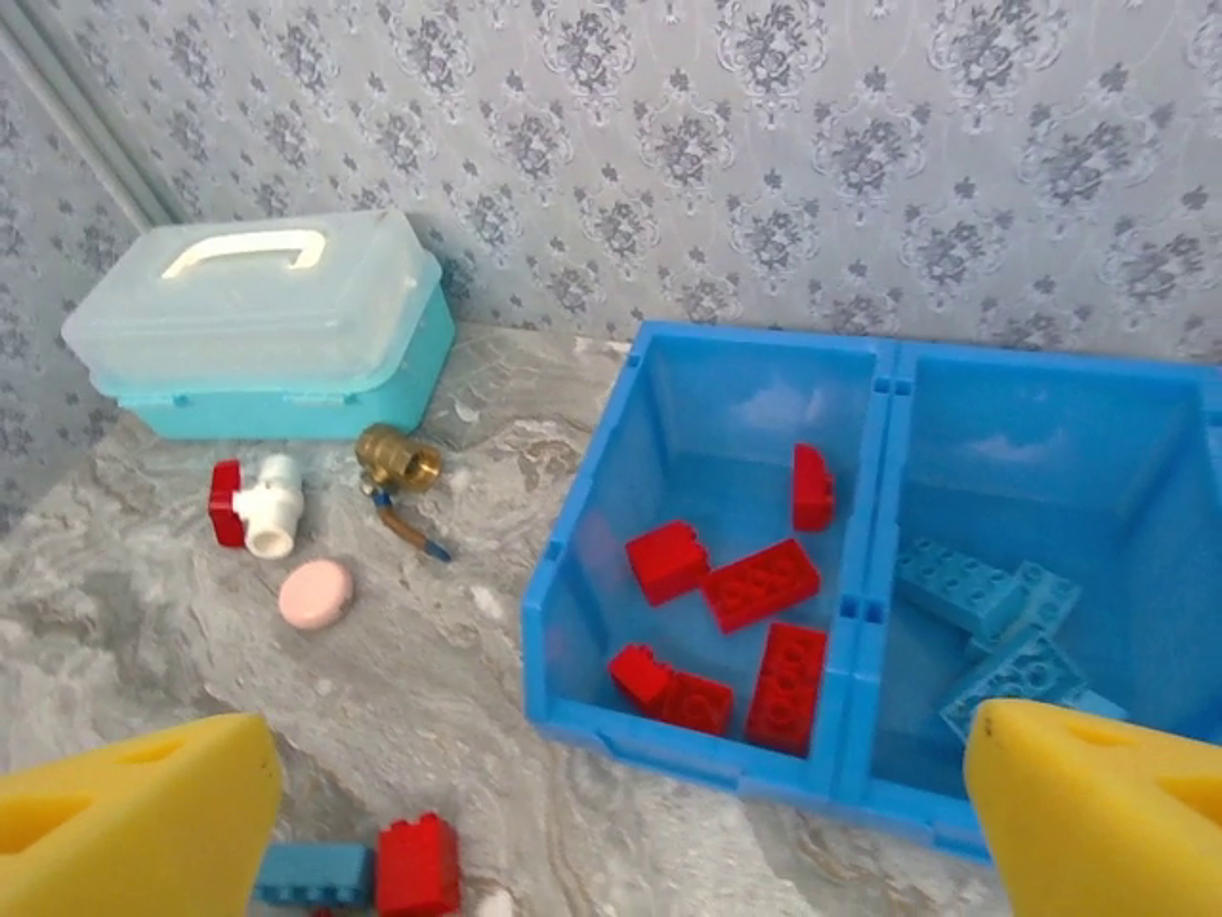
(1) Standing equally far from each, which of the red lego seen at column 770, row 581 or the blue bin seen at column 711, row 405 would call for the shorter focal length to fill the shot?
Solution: The blue bin.
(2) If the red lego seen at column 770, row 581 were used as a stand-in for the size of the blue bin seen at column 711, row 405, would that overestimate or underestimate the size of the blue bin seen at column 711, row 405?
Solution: Underestimate.
